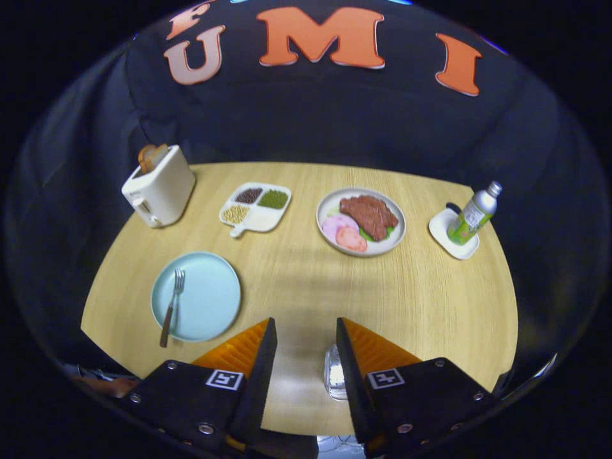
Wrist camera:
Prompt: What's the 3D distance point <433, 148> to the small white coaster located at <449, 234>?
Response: ~14.1 in

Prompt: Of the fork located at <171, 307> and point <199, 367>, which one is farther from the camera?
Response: the fork located at <171, 307>

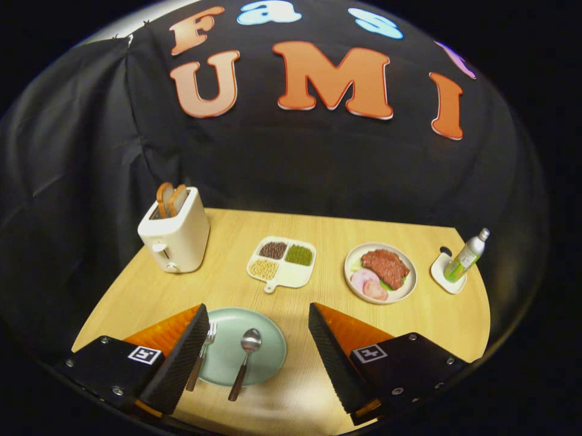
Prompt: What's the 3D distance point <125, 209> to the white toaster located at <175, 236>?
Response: ~25.2 in

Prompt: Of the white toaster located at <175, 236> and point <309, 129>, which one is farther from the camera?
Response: point <309, 129>

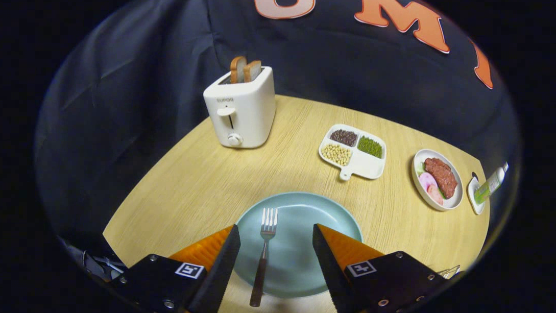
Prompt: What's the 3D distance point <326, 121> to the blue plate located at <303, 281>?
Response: ~18.7 in

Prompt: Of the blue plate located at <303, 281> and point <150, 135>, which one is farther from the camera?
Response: point <150, 135>

